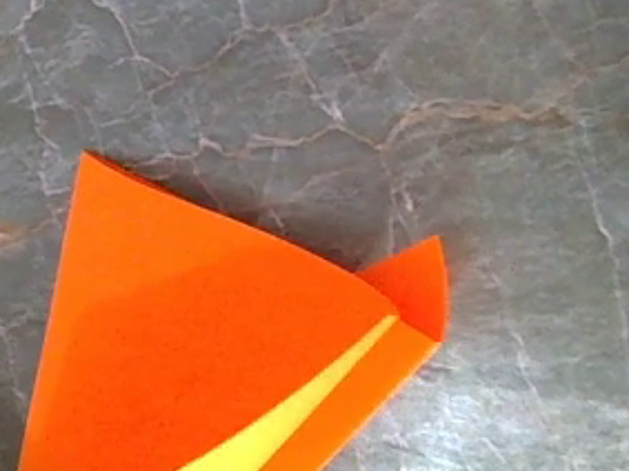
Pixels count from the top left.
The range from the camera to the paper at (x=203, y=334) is 159 millimetres.
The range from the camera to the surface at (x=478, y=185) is 144 millimetres.
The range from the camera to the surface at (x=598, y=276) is 141 millimetres.
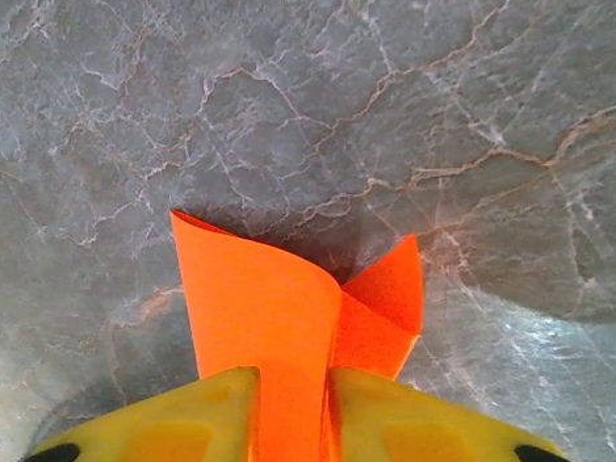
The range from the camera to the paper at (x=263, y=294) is 130 millimetres.
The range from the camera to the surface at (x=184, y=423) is 72 millimetres.
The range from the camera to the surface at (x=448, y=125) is 92 millimetres.
